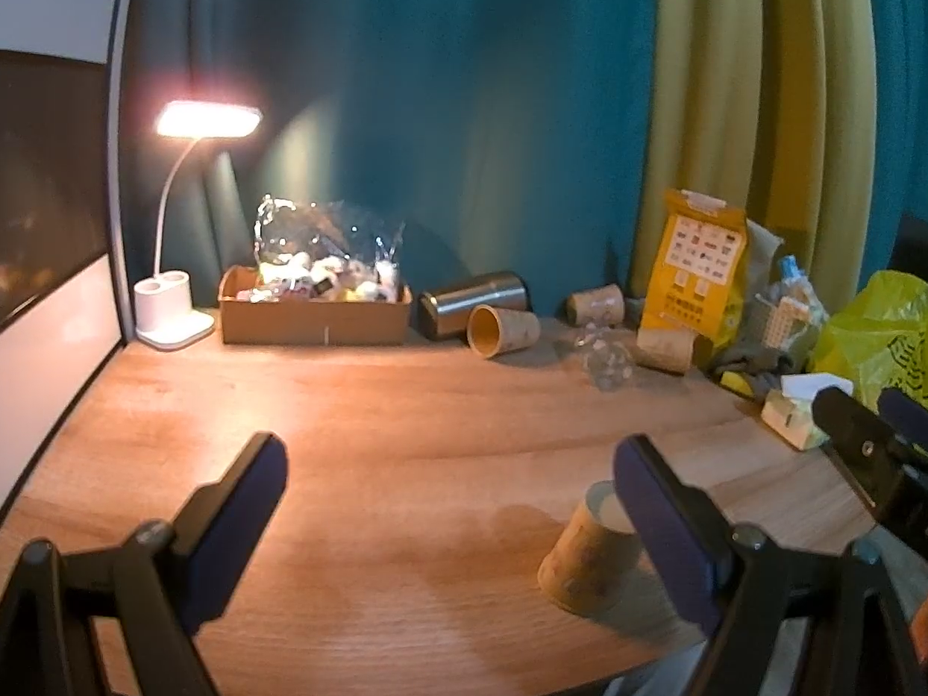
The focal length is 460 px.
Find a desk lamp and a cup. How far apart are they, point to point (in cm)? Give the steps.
Desk lamp: pixel (169, 323), depth ~ 55.0 cm
Cup: pixel (492, 330), depth ~ 63.8 cm
Difference in the image plane ~ 44.6 cm
Depth difference = 63.8 - 55.0 = 8.8 cm
Straight-line distance = sqrt(difference in the image plane**2 + depth difference**2) = sqrt(44.6**2 + 8.8**2) = 45.5 cm
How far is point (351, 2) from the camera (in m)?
0.508
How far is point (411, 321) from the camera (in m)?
0.707
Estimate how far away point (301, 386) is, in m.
0.507
